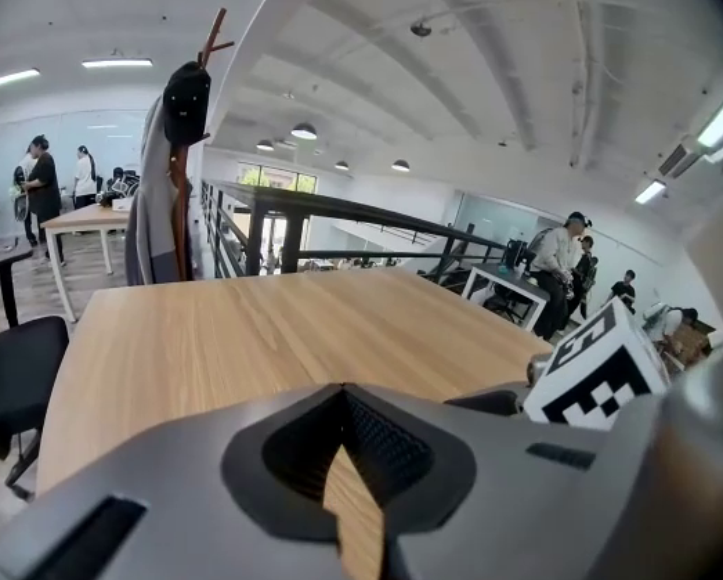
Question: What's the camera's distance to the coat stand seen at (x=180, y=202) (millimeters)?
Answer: roughly 556 millimeters

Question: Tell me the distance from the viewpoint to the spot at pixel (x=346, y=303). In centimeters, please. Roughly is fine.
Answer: roughly 56 centimeters

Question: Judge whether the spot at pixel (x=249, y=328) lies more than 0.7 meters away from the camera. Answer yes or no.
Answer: no

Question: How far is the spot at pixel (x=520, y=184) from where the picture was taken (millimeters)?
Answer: roughly 4267 millimeters

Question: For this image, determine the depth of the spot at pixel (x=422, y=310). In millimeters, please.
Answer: roughly 643 millimeters

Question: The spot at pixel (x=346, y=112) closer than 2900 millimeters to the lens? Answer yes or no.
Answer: no

